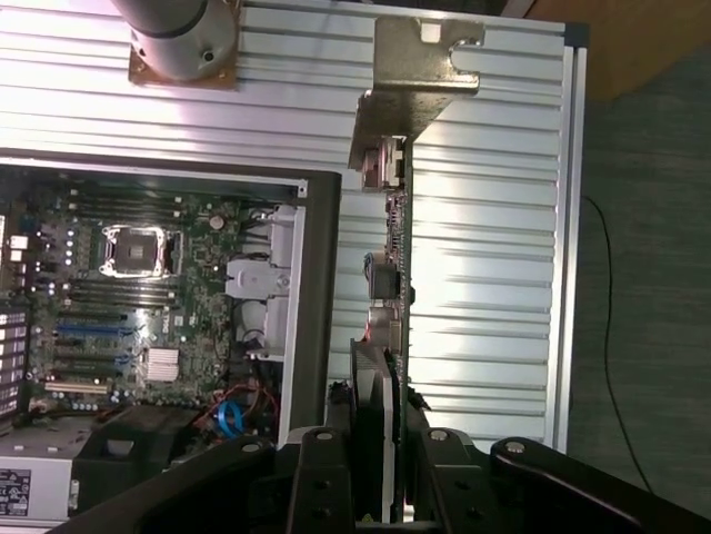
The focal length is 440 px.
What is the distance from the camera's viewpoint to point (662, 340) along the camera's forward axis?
1.568 metres

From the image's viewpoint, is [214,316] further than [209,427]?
Yes

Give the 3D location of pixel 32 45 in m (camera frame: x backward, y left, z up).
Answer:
(-0.655, 0.487, 0.343)

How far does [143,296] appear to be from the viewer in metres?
0.628

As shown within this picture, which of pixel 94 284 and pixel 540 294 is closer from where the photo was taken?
pixel 94 284

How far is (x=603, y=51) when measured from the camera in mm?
1352

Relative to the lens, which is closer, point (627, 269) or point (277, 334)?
point (277, 334)

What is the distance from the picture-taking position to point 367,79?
2.224ft

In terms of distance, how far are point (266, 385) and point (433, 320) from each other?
273 mm

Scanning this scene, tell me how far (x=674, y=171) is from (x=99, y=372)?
1900 mm

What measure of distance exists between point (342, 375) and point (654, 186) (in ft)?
5.033

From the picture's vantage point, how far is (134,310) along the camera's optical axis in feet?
2.058

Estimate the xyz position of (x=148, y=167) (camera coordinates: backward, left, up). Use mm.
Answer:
(-489, 232, 118)

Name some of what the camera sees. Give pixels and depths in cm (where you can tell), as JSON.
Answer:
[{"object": "ribbed metal table", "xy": [489, 223], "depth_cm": 68.1}, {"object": "motherboard", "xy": [167, 278], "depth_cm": 63.0}, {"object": "metal bracket", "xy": [417, 67], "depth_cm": 10.0}, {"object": "open computer case", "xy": [317, 289], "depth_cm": 49.2}, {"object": "gpu", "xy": [383, 300]}]

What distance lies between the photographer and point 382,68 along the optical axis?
0.326ft

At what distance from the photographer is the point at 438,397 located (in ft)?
2.195

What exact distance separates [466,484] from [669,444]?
1927 millimetres

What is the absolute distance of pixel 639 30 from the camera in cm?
124.4
